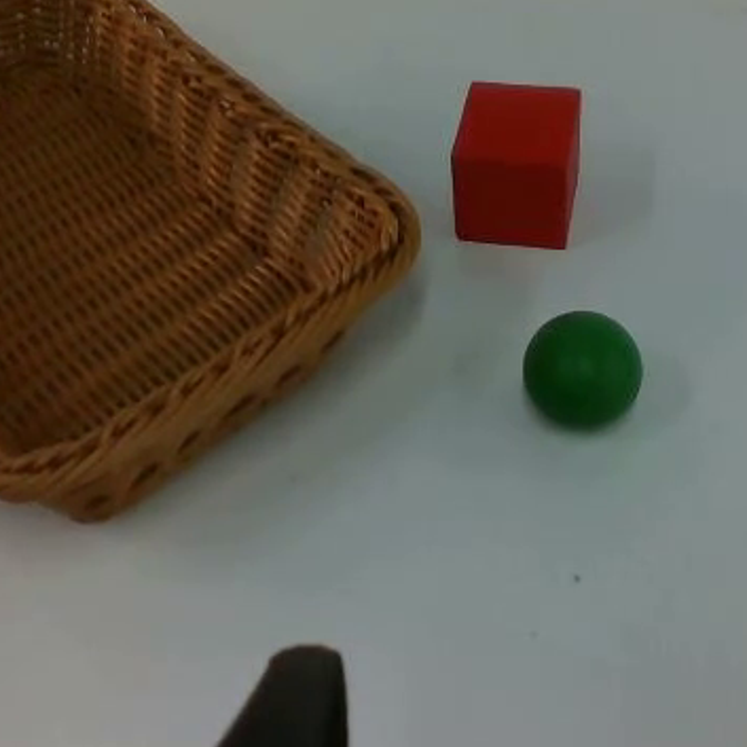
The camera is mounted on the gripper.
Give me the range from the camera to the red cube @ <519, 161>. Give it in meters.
0.507 meters
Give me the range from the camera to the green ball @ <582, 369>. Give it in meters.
0.455 meters
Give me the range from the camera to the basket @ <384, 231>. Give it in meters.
0.472 meters
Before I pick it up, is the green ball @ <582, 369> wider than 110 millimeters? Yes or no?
No
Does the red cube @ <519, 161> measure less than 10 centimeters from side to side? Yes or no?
Yes
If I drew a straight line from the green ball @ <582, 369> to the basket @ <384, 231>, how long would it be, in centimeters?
8.9 centimeters
